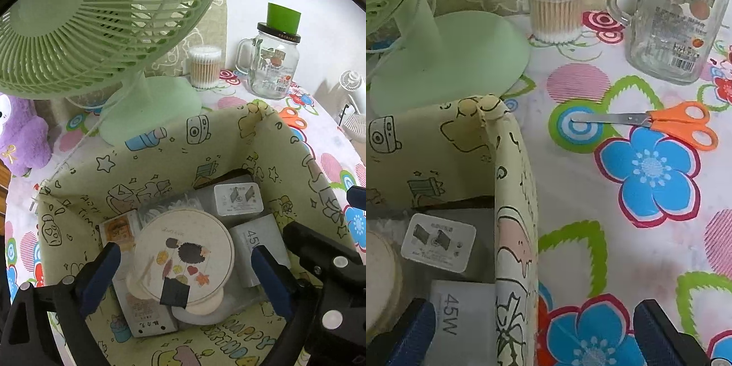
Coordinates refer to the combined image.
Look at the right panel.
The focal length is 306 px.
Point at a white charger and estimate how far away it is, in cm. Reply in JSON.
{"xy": [439, 243], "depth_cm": 15.5}
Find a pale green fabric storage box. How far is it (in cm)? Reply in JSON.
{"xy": [516, 182], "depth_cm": 11.4}
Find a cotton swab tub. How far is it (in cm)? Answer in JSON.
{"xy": [554, 3], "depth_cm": 23.1}
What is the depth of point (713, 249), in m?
0.19
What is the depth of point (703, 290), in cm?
18.2
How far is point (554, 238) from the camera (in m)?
0.20
